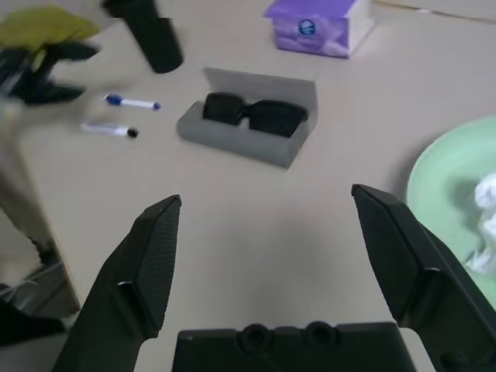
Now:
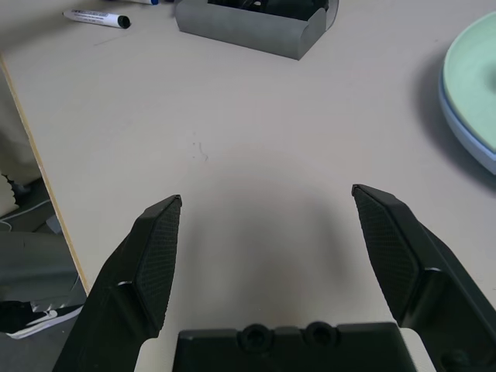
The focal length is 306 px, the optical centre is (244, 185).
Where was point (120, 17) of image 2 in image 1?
[129, 129]
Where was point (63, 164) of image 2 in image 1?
hidden
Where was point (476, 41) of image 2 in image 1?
[435, 154]
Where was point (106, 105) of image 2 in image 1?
[127, 225]
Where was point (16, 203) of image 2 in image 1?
[42, 262]
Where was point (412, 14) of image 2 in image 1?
[383, 108]
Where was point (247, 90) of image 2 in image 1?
[246, 202]
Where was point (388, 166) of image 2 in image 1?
[371, 279]
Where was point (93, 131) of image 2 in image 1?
hidden
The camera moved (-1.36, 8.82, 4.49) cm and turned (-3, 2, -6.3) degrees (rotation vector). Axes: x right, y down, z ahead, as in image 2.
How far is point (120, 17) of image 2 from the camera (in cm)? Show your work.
Same point in image 1: (129, 129)
Lens distortion: small
Without the rotation = (129, 129) rotated by (3, -2, 6.3) degrees = (123, 98)
Parallax in y = 98 - 17 = 81 px
Pixels from centre = 98 - 185 = -87 px
Depth = (focal length × move down - pixels from centre × move ahead) / parallax = (306 × 8.82 - (-87) × 4.49) / 81 = (2698.92 - (-390.63)) / 81 = 3089.55 / 81 = 38.1 cm
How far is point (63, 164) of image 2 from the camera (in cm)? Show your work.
Same point in image 1: hidden, so can't triangulate
Estimated depth ≈ 25.0 cm
